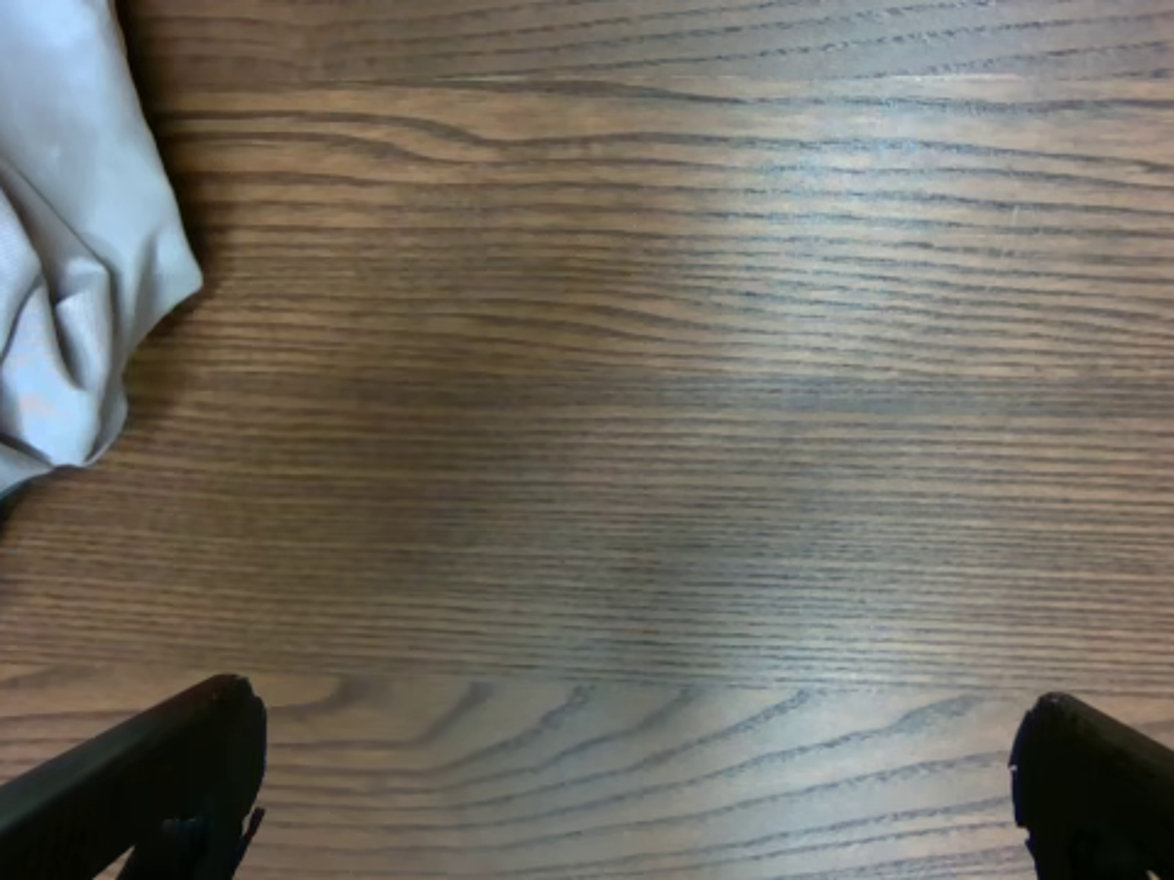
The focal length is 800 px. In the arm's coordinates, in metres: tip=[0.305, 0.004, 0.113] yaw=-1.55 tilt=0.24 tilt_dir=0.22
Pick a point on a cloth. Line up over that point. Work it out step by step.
Cloth: at (25, 257)
Going straight down, the gripper lands at: (664, 468)
Error right in the picture ≈ -0.122 m
Error up in the picture ≈ 0.055 m
Picture right, in the arm's axes = (cos(yaw), sin(yaw)) = (cos(-1.55), sin(-1.55)) = (0.021, -1.000)
Picture up, in the arm's axes = (-sin(yaw), cos(yaw)) = (1.000, 0.021)
Move = error right × picture right + error up × picture up = -0.122 × (0.021, -1.000) + 0.055 × (1.000, 0.021) = (0.052, 0.123) m
Goal = tip + move = (0.305, 0.004) + (0.052, 0.123) = (0.357, 0.127) m
Distance to move = √(0.052² + 0.123²) = 0.134 m
Lined up to begin with (within 0.02 m)? 0.134 ≥ 0.02, so no
